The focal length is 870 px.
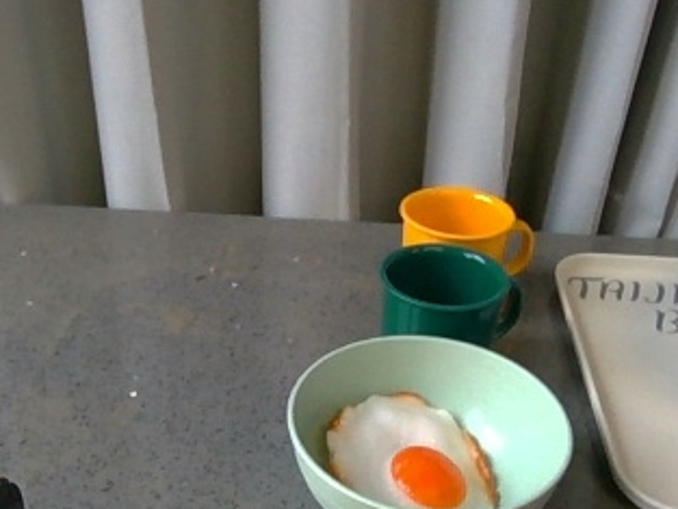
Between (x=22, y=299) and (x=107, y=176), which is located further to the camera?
(x=107, y=176)

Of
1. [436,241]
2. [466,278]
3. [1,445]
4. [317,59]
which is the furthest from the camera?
[317,59]

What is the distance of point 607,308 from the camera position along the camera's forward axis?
1.954 feet

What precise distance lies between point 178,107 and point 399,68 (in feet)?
0.554

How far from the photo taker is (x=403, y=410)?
1.443 ft

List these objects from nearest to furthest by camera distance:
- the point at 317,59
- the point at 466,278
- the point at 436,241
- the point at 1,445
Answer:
the point at 1,445 < the point at 466,278 < the point at 436,241 < the point at 317,59

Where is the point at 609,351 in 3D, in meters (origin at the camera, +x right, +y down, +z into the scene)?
(0.169, 0.062, 0.549)

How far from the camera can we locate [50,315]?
56.0cm

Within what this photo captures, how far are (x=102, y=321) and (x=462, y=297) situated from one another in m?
0.230

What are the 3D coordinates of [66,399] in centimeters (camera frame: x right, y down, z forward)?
(-15.5, 8.2, 47.9)

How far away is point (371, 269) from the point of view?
0.632 m

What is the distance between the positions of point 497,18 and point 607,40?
8.0 centimetres

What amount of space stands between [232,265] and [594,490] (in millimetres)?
306

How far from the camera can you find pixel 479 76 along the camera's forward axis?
0.635m

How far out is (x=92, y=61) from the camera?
64.6 centimetres

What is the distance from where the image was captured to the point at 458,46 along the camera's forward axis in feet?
2.072

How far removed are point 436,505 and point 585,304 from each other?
26.1cm

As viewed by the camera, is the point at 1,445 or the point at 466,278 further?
the point at 466,278

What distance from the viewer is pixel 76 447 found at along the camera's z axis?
1.453ft

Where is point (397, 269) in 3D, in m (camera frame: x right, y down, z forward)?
(0.034, 0.009, 0.512)

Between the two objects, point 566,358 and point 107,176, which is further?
point 107,176

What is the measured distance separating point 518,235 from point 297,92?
0.624ft

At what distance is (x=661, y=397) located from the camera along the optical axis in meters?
0.508
